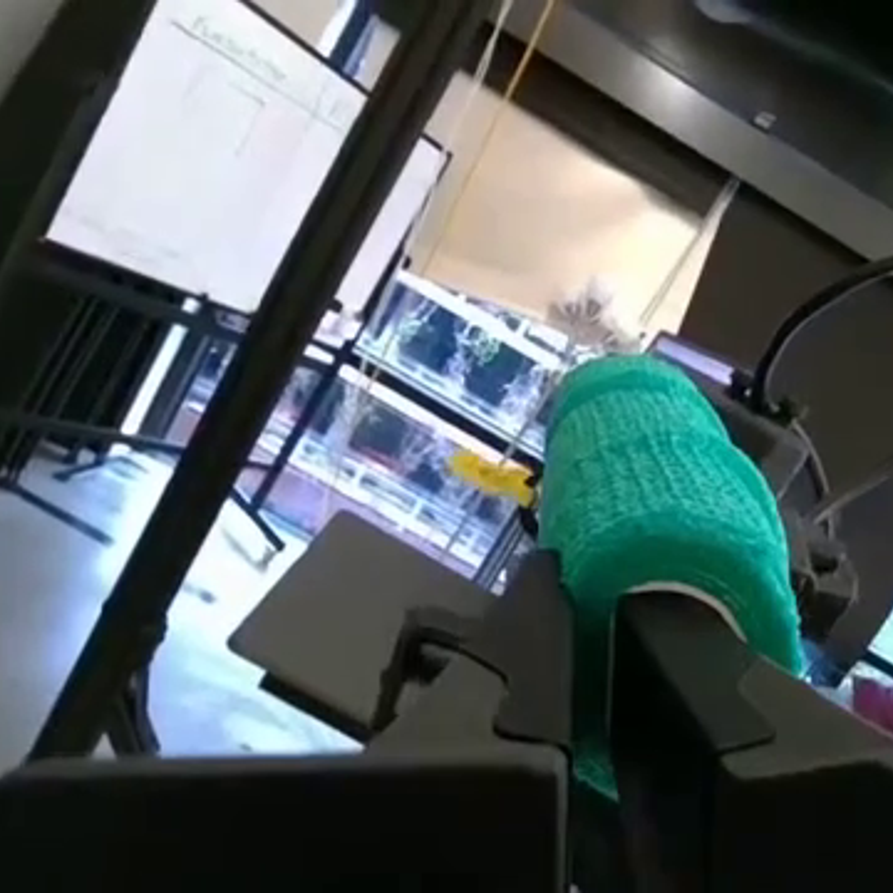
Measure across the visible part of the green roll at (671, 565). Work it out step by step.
True size ≈ 2.6 cm
Edges: (566, 583), (786, 546)
Apparent size = √((786 − 566)² + (583 − 546)²) = 223 px
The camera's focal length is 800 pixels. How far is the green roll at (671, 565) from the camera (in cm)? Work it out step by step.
Depth = focal length × true size ÷ apparent size = 800 × 2.6 ÷ 223 = 9.3 cm
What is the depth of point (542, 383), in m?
3.44
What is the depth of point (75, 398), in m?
2.75
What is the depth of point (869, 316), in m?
3.31
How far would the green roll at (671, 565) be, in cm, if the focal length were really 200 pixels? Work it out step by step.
Depth = focal length × true size ÷ apparent size = 200 × 2.6 ÷ 223 = 2.3 cm
